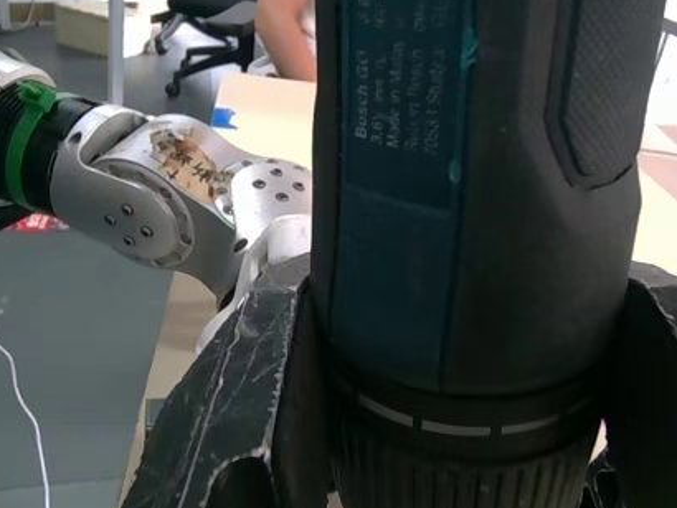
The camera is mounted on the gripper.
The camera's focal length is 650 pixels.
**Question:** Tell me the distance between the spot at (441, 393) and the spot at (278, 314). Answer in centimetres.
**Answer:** 2.0 centimetres

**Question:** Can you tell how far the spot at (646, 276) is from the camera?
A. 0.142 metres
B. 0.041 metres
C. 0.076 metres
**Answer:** C

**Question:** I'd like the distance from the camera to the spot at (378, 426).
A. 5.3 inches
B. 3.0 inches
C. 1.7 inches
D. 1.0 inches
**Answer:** B

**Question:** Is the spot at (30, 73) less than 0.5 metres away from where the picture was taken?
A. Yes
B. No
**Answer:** A

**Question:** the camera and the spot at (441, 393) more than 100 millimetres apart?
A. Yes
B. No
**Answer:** B

